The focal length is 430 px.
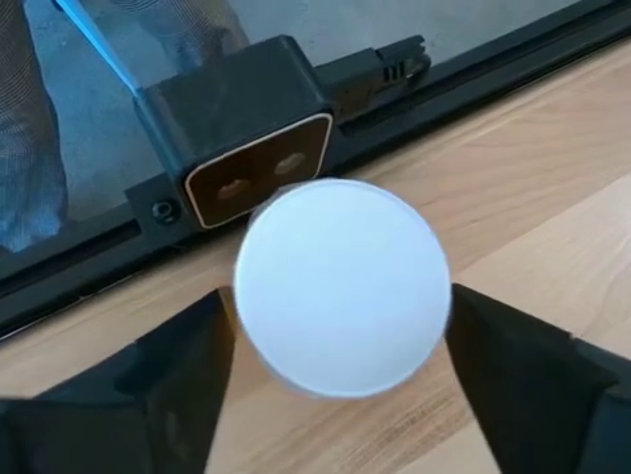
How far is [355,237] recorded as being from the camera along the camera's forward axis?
9.1 cm

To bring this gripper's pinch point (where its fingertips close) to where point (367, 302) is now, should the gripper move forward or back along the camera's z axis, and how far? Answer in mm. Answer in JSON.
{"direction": "back", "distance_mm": 21}

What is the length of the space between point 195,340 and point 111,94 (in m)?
1.168

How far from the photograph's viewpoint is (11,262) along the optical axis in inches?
5.67

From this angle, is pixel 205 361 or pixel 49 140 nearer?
pixel 205 361

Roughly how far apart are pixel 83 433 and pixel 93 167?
3.659ft

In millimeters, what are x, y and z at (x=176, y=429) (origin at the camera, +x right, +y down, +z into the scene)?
(-23, 31, 69)

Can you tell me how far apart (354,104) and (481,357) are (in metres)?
0.090

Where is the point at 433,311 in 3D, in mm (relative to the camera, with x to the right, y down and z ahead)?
(24, 15, 88)

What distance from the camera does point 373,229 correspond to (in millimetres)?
91

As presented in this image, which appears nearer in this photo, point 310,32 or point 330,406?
point 330,406

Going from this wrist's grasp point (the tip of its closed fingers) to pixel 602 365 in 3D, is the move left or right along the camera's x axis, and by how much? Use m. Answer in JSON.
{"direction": "right", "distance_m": 0.037}

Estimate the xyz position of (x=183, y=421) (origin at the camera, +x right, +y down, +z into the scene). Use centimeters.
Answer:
(-2.2, 3.1, 7.1)

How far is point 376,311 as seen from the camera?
0.289ft

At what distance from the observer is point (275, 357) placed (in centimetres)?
8.4

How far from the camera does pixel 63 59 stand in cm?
107.1

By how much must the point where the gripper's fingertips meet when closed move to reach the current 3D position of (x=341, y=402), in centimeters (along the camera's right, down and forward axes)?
(0.1, 4.0, 4.0)

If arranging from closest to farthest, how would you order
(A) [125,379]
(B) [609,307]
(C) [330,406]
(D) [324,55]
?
(A) [125,379] < (C) [330,406] < (B) [609,307] < (D) [324,55]

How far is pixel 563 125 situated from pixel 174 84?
0.163m

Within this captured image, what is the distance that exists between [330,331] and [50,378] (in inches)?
4.33

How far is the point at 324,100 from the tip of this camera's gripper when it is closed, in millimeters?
54

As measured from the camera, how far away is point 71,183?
1.005 meters

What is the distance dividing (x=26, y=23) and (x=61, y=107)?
0.546 meters

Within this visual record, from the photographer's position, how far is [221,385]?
0.296 ft

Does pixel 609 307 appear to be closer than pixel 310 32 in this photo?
Yes

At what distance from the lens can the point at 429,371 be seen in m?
0.155

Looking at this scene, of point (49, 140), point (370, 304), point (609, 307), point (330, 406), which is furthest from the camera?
point (49, 140)
